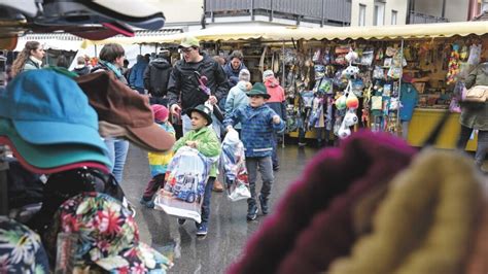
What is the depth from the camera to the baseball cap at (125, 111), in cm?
153.7
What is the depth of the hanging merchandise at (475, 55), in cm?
818.0
